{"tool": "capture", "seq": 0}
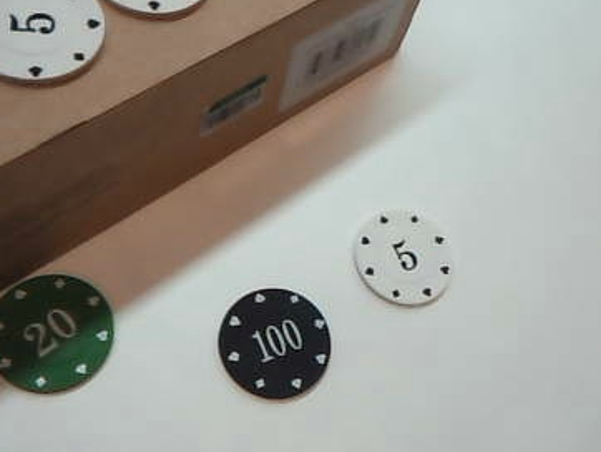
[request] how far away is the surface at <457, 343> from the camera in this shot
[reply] approximately 10.7 inches
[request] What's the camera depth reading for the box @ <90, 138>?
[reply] approximately 8.3 inches
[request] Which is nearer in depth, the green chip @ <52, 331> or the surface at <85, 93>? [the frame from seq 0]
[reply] the surface at <85, 93>
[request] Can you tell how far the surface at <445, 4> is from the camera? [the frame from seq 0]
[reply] approximately 13.5 inches
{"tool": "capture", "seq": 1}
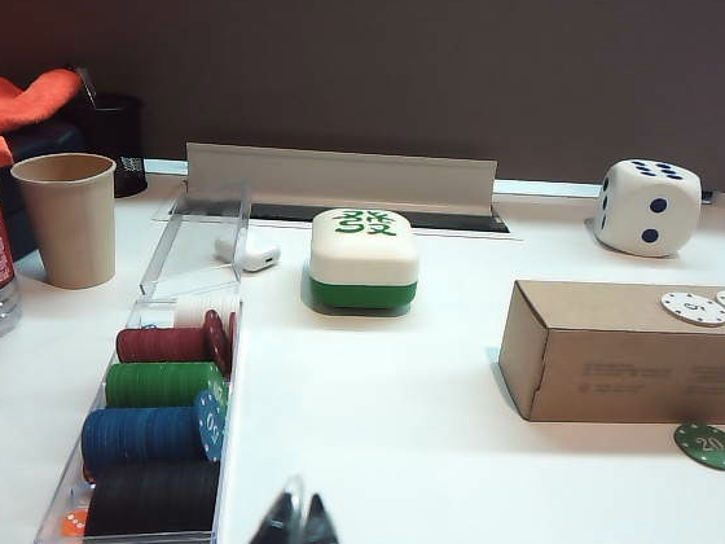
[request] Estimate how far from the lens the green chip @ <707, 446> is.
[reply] approximately 14.0 inches
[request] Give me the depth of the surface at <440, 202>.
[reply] approximately 28.2 inches
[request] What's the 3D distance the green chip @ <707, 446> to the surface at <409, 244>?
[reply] approximately 9.3 inches
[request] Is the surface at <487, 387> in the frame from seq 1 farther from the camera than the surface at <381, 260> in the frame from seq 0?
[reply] yes
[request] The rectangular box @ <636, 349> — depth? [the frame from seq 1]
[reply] approximately 13.7 inches
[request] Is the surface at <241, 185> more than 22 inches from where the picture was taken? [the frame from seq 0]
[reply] no
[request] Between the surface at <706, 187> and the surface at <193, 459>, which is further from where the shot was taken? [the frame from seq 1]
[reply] the surface at <706, 187>
